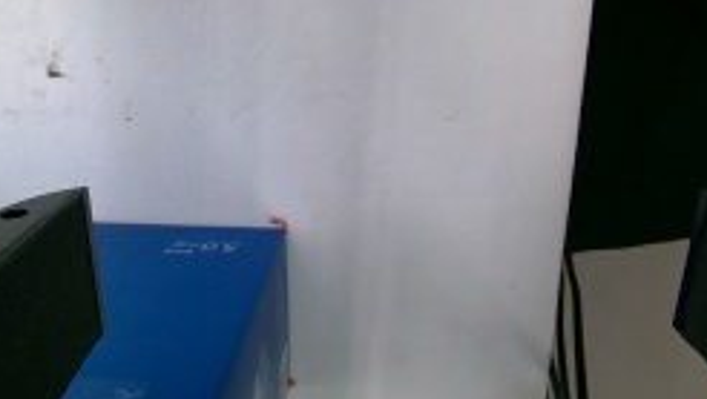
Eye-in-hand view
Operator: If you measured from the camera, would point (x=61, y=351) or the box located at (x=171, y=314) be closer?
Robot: point (x=61, y=351)
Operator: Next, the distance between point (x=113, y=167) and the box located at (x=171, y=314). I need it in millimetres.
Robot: 112
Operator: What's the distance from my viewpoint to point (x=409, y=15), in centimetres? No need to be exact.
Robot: 29
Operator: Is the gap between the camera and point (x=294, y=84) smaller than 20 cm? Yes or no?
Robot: No
